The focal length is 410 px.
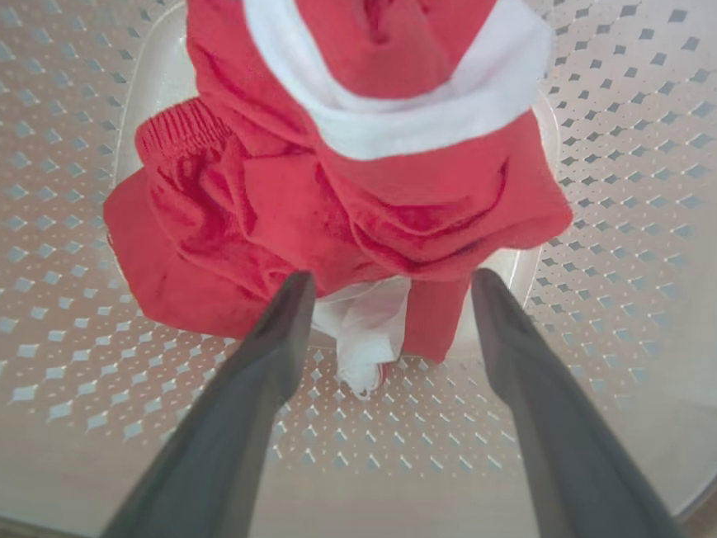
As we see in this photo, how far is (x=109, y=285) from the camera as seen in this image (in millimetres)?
215

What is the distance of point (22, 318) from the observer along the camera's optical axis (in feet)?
0.556

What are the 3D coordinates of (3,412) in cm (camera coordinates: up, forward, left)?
(-4.7, 14.1, 11.6)

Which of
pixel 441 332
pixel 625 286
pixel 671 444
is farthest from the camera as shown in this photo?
pixel 441 332

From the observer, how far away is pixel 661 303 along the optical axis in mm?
172

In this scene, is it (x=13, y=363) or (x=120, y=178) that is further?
(x=120, y=178)

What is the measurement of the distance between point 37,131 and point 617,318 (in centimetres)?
27.5

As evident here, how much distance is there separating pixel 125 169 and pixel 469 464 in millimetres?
228

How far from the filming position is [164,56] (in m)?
0.224

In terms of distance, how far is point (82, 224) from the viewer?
8.19 inches

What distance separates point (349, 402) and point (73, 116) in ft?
0.602

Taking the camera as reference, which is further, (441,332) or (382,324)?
(441,332)

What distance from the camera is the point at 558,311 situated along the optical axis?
23.4cm

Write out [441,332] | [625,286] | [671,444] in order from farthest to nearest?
[441,332] > [625,286] > [671,444]

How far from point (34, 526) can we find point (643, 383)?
0.218 metres

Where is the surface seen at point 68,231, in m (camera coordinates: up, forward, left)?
(0.018, 0.200, 0.134)

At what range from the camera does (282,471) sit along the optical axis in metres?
0.160

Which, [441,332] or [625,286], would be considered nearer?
[625,286]

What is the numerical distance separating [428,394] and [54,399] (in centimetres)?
16.5

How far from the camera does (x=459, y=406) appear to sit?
216 millimetres

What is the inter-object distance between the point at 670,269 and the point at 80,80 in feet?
0.918

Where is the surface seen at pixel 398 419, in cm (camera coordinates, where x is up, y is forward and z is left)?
(-7.4, 20.2, -2.0)

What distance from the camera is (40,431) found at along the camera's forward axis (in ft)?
0.471
